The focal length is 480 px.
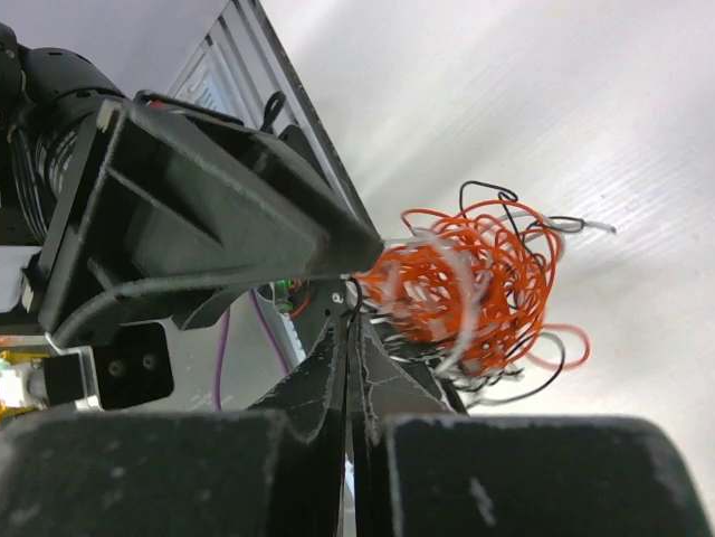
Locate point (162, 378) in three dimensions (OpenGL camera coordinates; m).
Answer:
(-0.102, -0.058, -0.251)

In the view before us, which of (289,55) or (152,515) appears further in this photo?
(289,55)

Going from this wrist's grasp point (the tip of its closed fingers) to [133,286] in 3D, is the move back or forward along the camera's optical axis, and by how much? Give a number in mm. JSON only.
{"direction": "forward", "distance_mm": 19}

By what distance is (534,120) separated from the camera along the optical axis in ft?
1.125

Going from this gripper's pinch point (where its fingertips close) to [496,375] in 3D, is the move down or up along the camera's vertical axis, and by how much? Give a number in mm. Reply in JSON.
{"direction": "down", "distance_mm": 58}

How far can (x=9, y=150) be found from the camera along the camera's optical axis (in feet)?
0.685

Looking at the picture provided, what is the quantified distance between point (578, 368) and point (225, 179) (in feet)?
0.877

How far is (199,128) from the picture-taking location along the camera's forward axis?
16.7 centimetres

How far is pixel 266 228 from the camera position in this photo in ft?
0.466

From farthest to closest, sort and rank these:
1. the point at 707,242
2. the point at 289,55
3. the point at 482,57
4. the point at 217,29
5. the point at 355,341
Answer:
the point at 217,29 → the point at 289,55 → the point at 482,57 → the point at 707,242 → the point at 355,341

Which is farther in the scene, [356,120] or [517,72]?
[356,120]

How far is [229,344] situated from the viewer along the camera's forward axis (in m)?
0.535

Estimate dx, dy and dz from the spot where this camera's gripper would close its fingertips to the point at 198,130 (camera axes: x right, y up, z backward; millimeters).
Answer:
(-49, 62, -7)

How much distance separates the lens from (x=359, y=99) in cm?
44.4

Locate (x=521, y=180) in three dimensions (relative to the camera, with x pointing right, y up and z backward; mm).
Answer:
(117, 63, -346)

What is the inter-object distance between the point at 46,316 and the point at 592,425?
200mm

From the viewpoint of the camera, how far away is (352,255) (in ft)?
0.544

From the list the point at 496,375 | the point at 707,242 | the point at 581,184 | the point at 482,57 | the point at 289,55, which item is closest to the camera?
the point at 707,242

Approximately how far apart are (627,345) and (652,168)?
110mm

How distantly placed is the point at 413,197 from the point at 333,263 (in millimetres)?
255

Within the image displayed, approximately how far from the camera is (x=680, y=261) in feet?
0.931

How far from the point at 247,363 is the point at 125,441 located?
0.499 metres

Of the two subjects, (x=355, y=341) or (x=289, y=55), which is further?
(x=289, y=55)

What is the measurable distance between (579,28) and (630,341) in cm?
21.1

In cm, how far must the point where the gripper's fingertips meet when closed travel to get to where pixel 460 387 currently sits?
23.8

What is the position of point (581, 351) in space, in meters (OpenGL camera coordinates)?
(0.146, -0.054, -0.315)

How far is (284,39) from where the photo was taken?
1.680 feet
